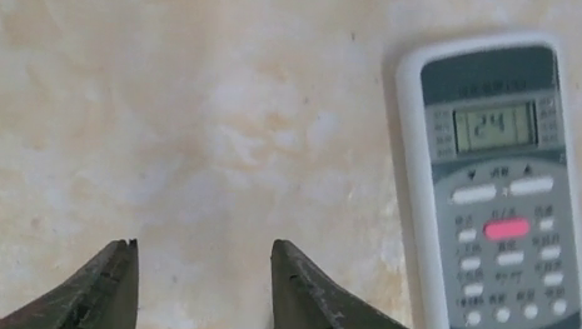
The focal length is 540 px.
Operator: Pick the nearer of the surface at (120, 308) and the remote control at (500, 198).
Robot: That would be the surface at (120, 308).
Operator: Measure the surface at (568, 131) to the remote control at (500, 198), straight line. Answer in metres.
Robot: Roughly 0.032 m in a straight line.
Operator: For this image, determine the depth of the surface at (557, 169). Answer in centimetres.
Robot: 19.4 cm, roughly.
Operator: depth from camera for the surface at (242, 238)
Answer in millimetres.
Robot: 202 mm from the camera.
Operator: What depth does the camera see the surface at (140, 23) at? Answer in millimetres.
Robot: Its depth is about 195 mm.
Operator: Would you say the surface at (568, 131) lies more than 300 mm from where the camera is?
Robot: No
